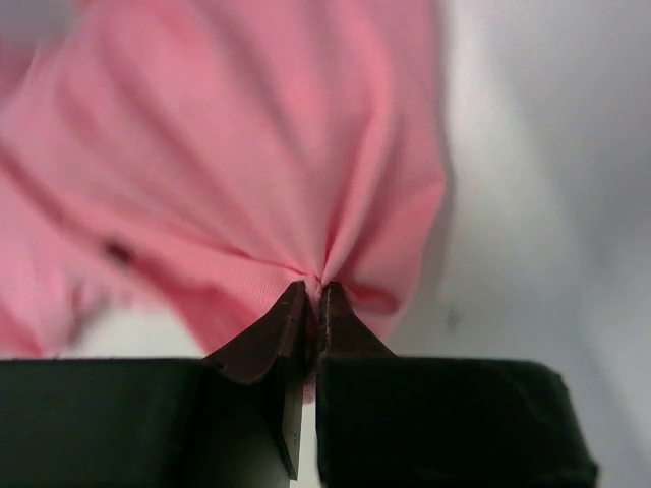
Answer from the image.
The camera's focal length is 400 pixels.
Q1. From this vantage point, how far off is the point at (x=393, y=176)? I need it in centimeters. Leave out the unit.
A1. 13.8

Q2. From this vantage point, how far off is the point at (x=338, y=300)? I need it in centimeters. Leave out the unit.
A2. 12.1

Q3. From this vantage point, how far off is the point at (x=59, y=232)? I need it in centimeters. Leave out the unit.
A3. 20.0

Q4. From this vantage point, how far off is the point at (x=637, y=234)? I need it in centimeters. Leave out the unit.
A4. 12.5

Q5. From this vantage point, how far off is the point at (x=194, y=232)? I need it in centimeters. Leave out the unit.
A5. 17.3

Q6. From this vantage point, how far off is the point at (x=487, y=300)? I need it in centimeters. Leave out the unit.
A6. 14.8

